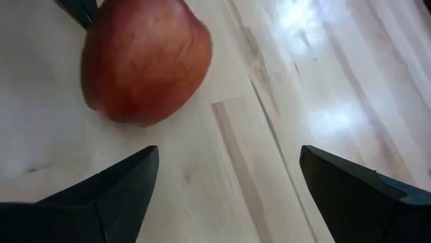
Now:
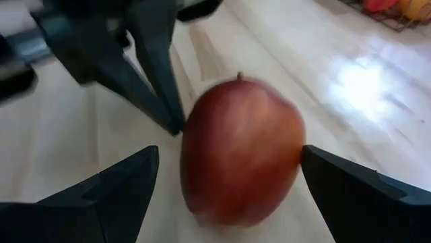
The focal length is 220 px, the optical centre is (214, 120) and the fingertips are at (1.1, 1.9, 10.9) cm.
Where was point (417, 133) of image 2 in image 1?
[307, 69]
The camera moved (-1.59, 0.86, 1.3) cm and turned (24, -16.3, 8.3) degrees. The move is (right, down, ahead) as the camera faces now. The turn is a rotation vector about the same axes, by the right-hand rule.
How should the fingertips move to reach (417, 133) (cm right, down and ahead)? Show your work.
In image 1: (307, 69)
Lens distortion: small
With the camera's turn undone = (307, 69) rotated by (-24, 16.3, -8.3) degrees = (387, 142)
Disparity in x = 387 - 417 = -30 px
Pixels from centre = 387 - 214 = 173 px
Depth = (focal length * move right - pixels from centre * move ahead) / disparity = (220 * (-1.59) - 173 * 1.3) / (-30) = (-349.8 - 224.9) / (-30) = -574.7 / (-30) = 19.2 cm
Right of the camera: about 18.0 cm
Down from the camera: about 1.2 cm
From the fingertips = (right, down, depth) - fingertips = (18.0, 1.2, 19.2) - (1.1, 1.9, 10.9) = (16.9, -0.7, 8.3) cm
Between the fingers? no
